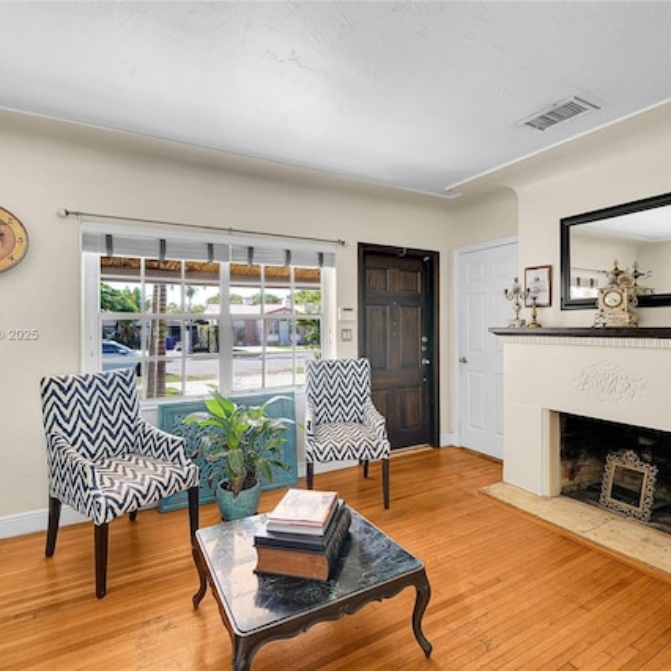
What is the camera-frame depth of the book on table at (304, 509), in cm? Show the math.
Opposite edges: (266, 528), (343, 501)
Physical size across the view ≈ 30.8 cm
Apparent size = √((343 − 266)² + (528 − 501)²) = 82 px
Focal length ≈ 430 px
Depth = focal length × physical size / apparent size = 430 × 30.8 / 82 = 161.5 cm
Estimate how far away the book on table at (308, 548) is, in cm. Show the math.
Opposite edges: (254, 537), (347, 537)
Physical size across the view ≈ 33.0 cm
Apparent size = 347 − 254 = 93 px
Depth = focal length × physical size / apparent size = 430 × 33.0 / 93 = 152.6 cm
